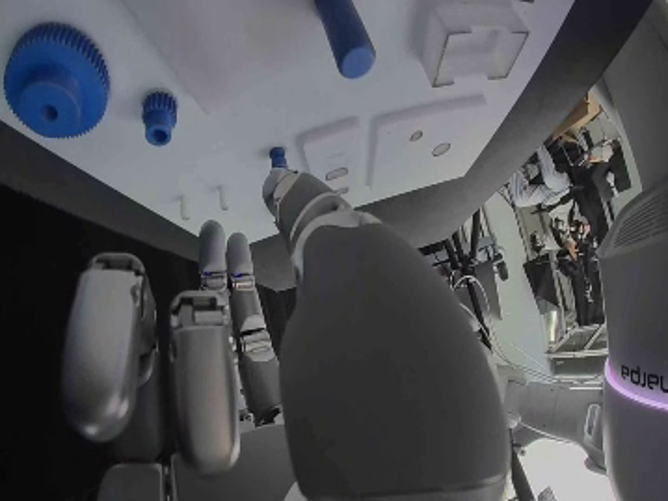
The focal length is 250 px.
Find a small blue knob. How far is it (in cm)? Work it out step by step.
Position in the image: (157, 112)
Endpoints: (159, 92), (159, 144)
Span in the image = 144 - 92 = 52 px
Real span ≈ 2.5 cm
Depth = focal length * real span / span in the image = 250 * 2.5 / 52 = 12.0 cm
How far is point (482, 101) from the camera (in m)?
0.17
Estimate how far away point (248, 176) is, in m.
0.22
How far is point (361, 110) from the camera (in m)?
0.18
